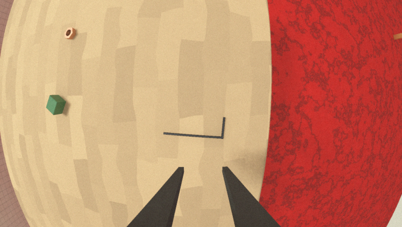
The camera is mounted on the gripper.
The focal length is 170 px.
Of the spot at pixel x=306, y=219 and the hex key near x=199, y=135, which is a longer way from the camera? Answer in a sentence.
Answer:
The farther one is the spot at pixel x=306, y=219.
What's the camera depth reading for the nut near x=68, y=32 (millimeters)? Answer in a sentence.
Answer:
I'd estimate 213 millimetres.
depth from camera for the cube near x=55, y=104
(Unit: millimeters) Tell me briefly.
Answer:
Around 206 millimetres.
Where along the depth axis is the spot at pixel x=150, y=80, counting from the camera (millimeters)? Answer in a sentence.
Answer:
It's 230 millimetres away.
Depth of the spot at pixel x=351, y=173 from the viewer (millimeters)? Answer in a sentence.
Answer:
It's 1268 millimetres away.
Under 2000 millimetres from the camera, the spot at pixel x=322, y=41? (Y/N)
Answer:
Y.
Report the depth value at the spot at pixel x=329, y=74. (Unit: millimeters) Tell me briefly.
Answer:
Somewhere near 1158 millimetres.
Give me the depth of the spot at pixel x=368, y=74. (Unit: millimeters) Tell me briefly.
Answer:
Around 1160 millimetres.
